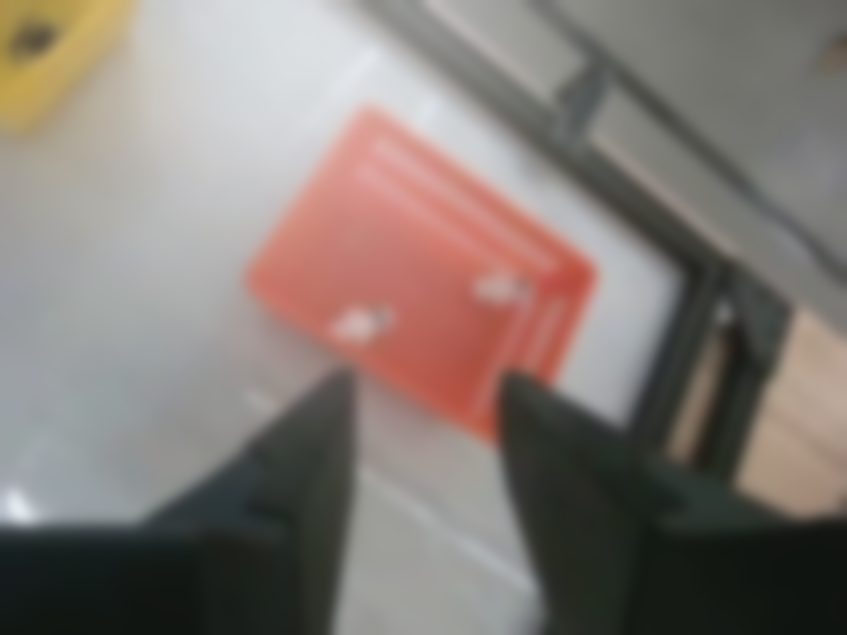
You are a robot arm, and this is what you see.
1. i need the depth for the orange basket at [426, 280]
343 millimetres
